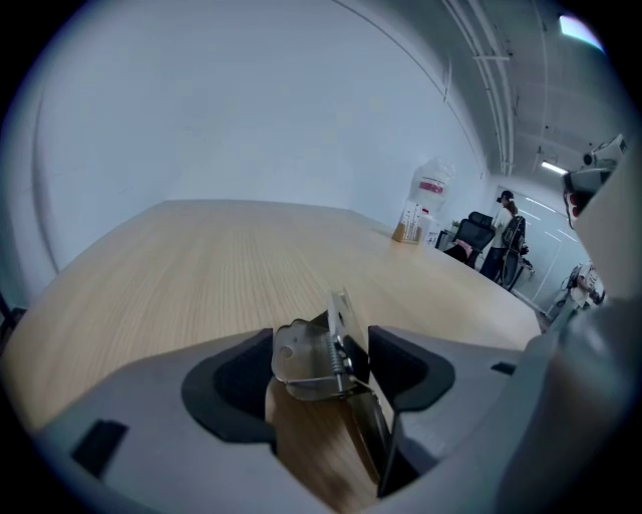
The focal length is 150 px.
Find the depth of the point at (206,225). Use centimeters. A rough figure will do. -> Roughly 30 centimeters from the viewpoint.
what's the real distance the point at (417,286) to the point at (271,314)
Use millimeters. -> Roughly 242 millimeters.
